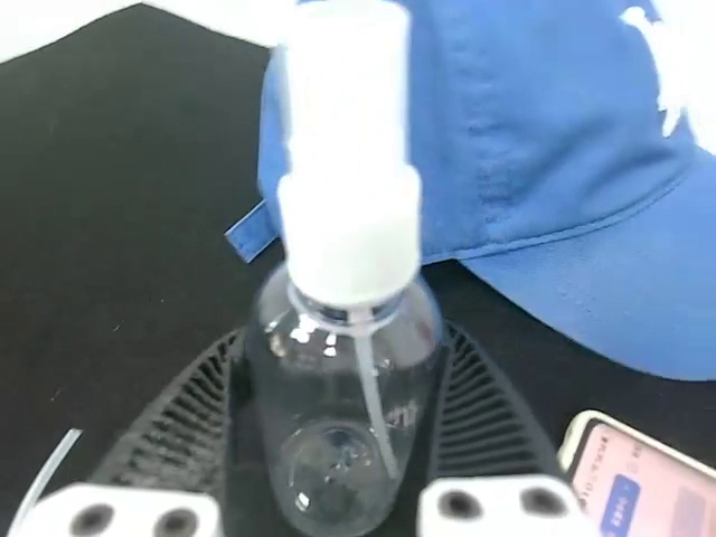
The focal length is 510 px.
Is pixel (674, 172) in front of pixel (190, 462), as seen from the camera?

no

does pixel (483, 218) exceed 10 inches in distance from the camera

no

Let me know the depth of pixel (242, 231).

9.0 inches

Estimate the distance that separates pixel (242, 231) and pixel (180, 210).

2.1 inches

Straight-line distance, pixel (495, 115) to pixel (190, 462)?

5.9 inches

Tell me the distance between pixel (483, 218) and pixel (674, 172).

2.9 inches

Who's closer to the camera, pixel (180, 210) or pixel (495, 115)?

pixel (495, 115)

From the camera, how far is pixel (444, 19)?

7.1 inches

